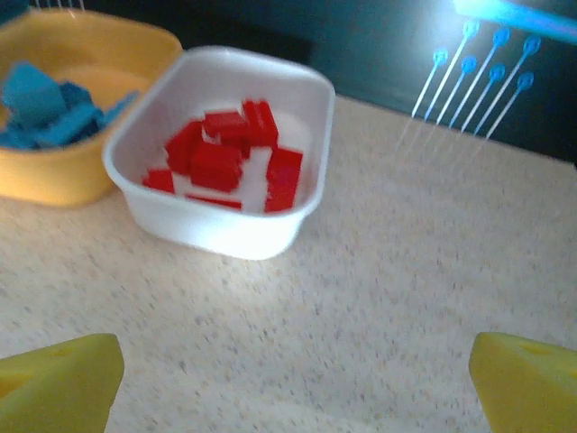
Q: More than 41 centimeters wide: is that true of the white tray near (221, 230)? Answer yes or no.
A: no
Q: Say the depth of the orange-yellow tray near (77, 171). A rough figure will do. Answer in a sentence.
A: Its depth is about 26 centimeters.
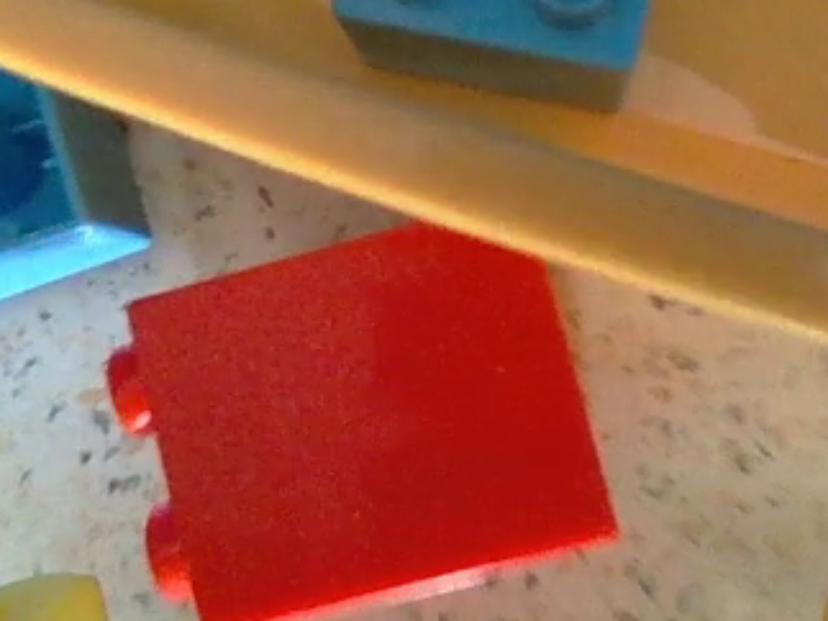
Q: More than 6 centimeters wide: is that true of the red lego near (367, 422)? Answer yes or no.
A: no
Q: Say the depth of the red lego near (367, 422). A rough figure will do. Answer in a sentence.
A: Its depth is about 9 centimeters.
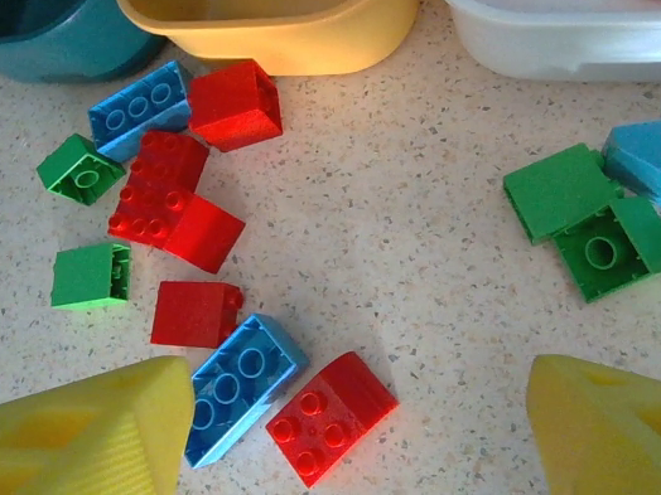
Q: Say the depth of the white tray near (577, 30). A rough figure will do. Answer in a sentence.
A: Its depth is about 18 centimeters.
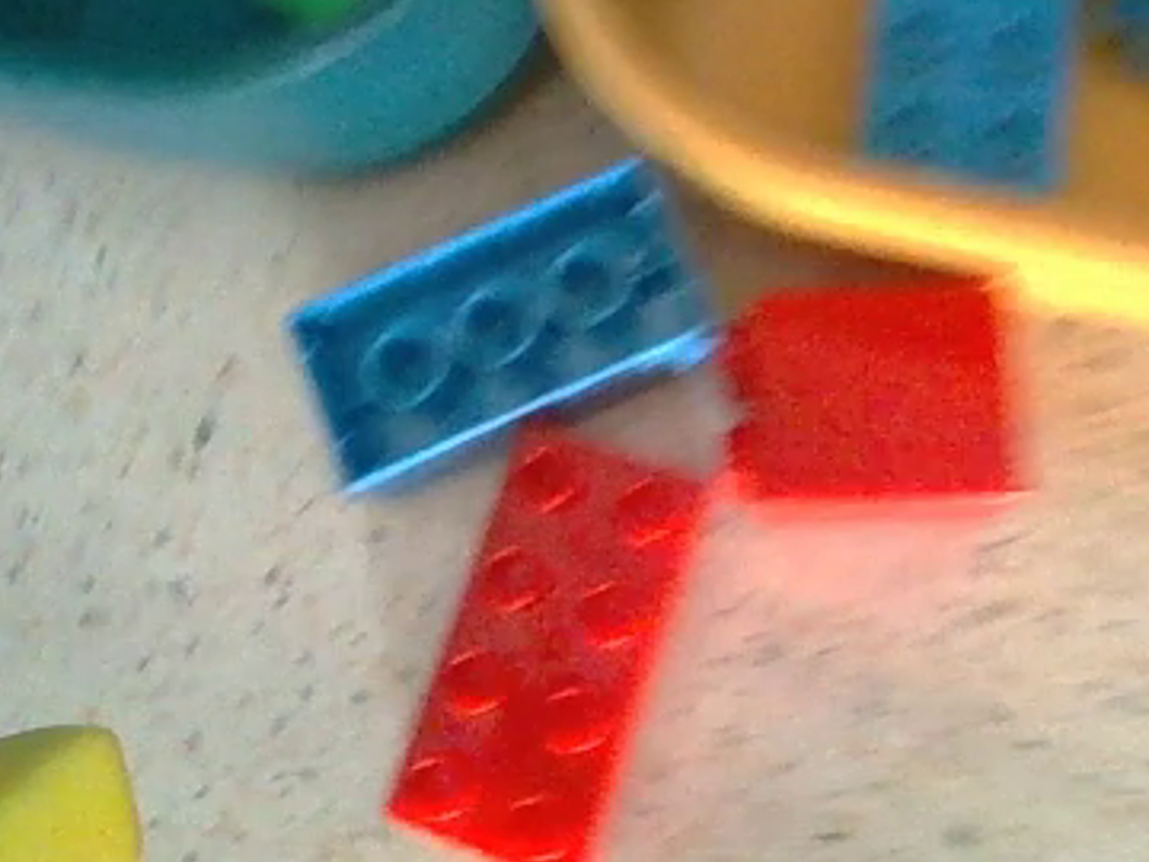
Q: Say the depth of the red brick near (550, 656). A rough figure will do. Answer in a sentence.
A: Its depth is about 19 centimeters.
